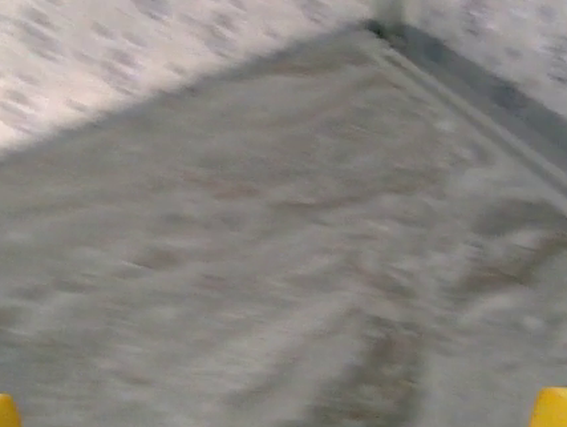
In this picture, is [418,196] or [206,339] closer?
[206,339]

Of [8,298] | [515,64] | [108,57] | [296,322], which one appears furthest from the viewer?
[108,57]

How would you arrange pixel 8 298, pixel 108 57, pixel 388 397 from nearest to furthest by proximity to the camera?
pixel 388 397 < pixel 8 298 < pixel 108 57

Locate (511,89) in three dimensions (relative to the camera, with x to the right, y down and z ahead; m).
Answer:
(0.215, -0.116, 0.492)

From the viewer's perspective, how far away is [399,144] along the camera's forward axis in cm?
42.4

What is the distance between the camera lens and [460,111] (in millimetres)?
439

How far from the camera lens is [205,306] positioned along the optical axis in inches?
13.42

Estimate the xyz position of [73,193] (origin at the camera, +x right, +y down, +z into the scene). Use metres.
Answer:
(-0.189, -0.018, 0.463)

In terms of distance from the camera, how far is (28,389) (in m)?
0.320

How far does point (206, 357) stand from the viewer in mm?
313

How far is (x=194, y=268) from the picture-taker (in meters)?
0.368

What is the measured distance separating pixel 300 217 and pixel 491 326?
15.2cm

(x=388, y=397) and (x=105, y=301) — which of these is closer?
(x=388, y=397)

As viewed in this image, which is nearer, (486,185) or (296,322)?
(296,322)

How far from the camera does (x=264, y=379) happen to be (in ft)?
0.967

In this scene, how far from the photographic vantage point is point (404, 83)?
0.485 meters

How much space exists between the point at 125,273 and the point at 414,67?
0.334m

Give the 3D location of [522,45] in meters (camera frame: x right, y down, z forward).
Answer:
(0.209, -0.147, 0.459)

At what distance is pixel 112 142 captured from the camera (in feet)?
1.675

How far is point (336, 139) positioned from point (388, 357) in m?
0.211

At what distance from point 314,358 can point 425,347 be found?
6.3cm

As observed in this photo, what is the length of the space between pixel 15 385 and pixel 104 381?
0.062 metres

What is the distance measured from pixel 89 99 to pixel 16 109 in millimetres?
75
